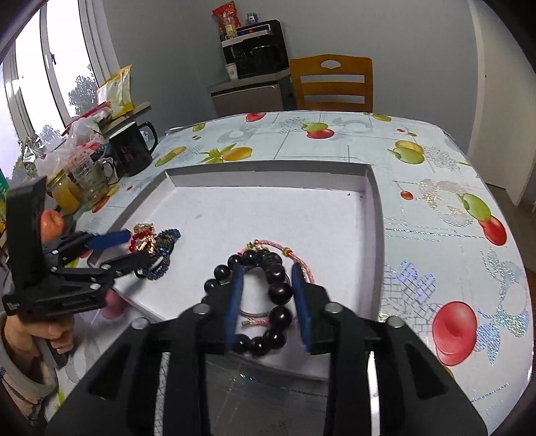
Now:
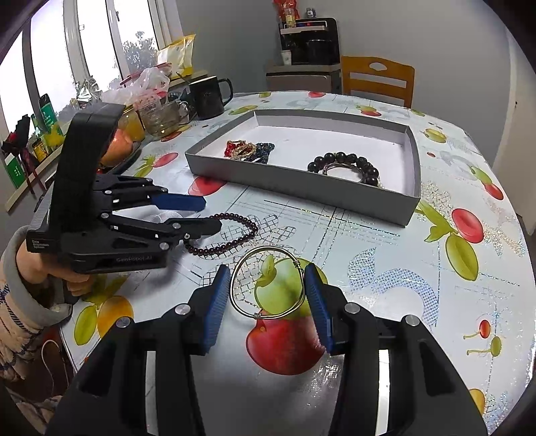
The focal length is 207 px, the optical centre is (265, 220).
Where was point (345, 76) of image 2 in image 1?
[296, 81]
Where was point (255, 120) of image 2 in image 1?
[169, 182]
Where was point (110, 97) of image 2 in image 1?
[43, 163]
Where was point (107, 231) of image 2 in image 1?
moved
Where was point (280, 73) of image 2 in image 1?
[225, 91]
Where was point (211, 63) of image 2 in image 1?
[154, 91]
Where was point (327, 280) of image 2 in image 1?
out of view
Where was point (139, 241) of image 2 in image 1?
moved
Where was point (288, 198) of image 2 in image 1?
hidden
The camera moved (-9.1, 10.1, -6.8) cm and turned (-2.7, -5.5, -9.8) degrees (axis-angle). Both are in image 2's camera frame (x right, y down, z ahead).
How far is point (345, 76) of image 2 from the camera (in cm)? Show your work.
Match in image 1: (296, 81)
Lens distortion: too large to triangulate
Depth: about 88.0 cm
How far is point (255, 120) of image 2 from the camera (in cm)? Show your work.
Match in image 1: (169, 182)
Lens distortion: too large to triangulate
Depth: about 38.0 cm
